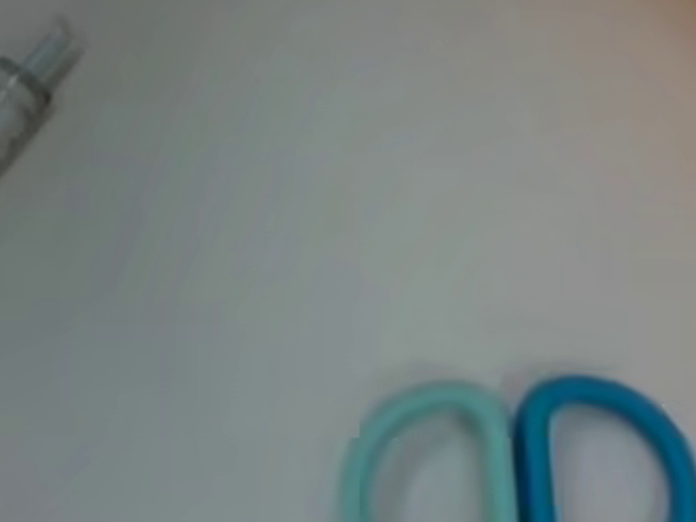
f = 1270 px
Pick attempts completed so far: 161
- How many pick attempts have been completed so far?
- 161 pick attempts
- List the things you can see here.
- Scissor handles, a clear object with a narrow tip, and a plain pale surface.
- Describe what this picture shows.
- A blurry view of a plain pale grey surface with teal and blue scissor handles at the lower right and part of a clear, narrow-tipped object at the upper left.
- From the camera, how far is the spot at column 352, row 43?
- Approximately 0.212 metres.
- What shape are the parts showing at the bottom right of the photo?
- Rounded, D-like loops
